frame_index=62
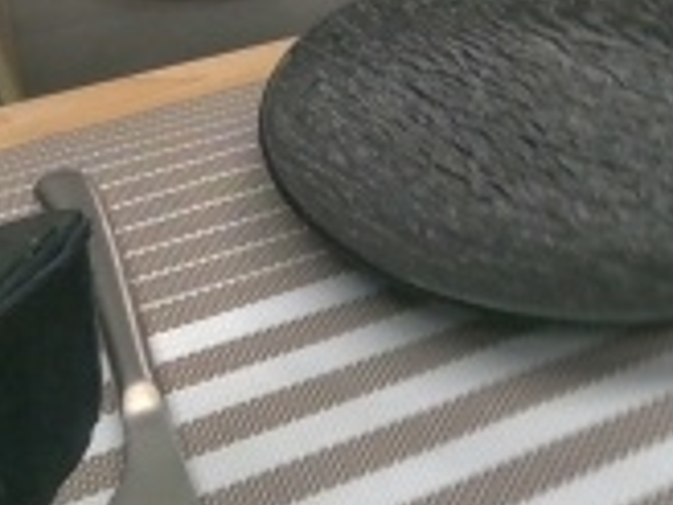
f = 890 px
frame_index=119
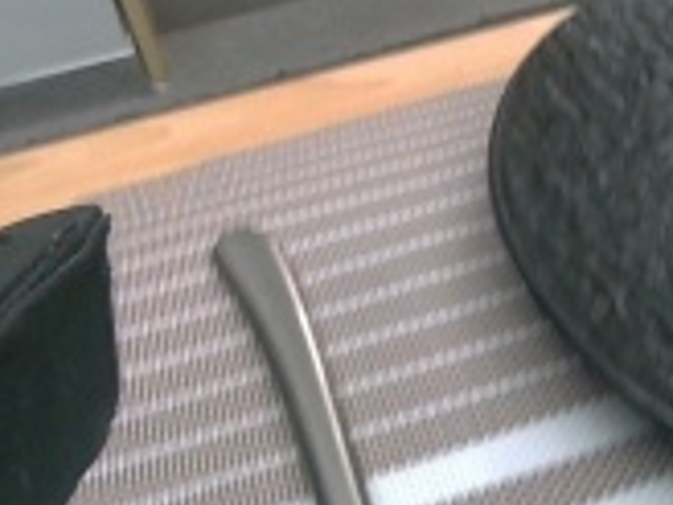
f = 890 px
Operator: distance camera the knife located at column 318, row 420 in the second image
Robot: about 20.9 cm
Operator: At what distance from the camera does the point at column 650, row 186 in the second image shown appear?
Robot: about 23.2 cm
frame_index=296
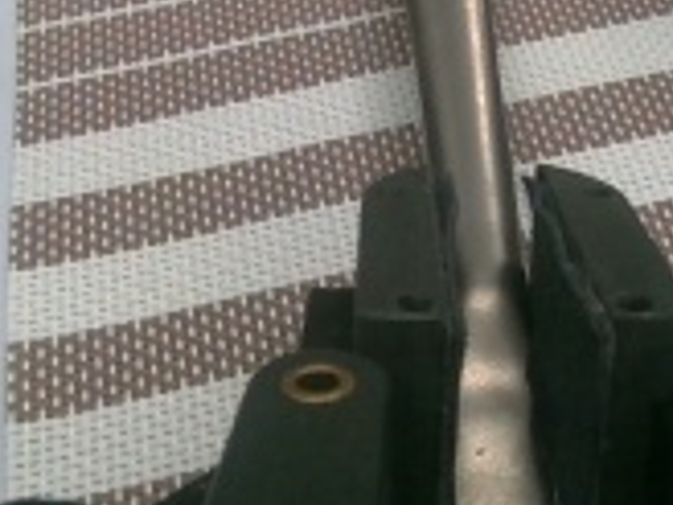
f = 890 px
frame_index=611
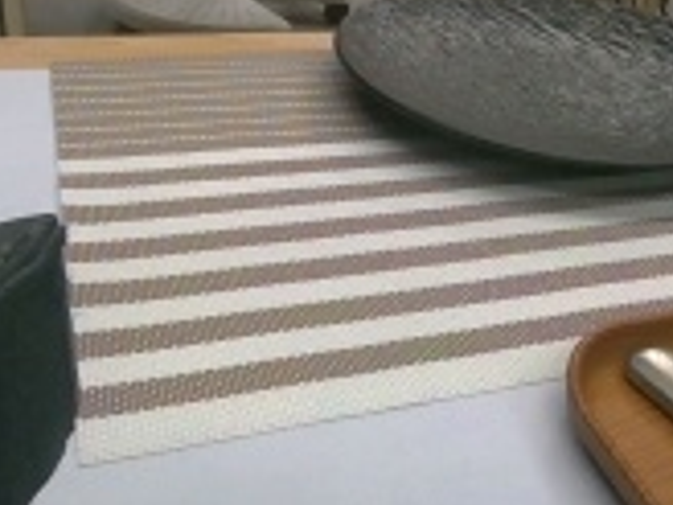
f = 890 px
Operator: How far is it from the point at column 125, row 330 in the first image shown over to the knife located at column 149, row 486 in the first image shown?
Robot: about 5.1 cm
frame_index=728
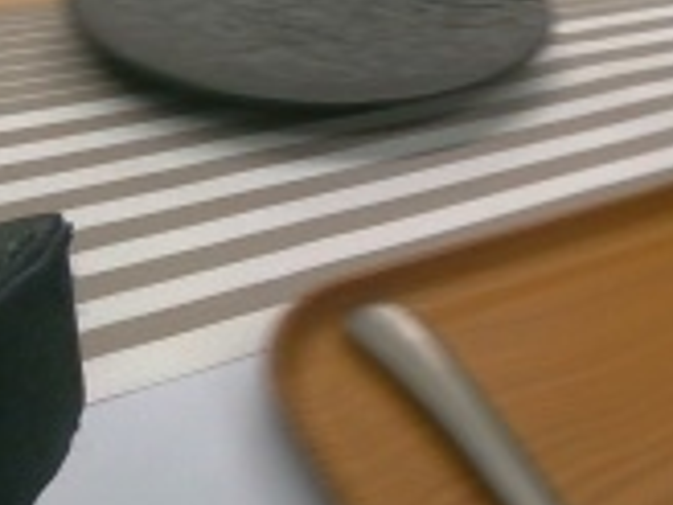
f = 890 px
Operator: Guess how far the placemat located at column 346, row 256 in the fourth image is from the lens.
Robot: about 29.3 cm
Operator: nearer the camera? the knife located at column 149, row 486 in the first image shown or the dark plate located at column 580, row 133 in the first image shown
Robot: the knife
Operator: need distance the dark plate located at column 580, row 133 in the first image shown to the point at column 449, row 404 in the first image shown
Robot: about 11.9 cm
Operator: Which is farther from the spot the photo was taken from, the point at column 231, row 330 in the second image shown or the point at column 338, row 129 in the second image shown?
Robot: the point at column 338, row 129 in the second image shown
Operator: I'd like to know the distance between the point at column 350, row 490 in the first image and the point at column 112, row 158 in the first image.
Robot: about 16.5 cm
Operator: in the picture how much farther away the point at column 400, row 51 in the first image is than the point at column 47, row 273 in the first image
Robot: about 25.0 cm
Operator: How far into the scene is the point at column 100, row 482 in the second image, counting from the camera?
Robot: about 21.2 cm
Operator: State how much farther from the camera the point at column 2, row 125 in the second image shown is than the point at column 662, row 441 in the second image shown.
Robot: about 113.3 cm
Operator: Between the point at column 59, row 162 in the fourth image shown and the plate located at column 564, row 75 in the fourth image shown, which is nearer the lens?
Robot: the point at column 59, row 162 in the fourth image shown
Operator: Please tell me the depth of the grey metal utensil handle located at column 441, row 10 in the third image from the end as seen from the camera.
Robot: about 12.3 cm
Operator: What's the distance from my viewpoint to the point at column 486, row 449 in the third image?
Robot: about 9.3 cm
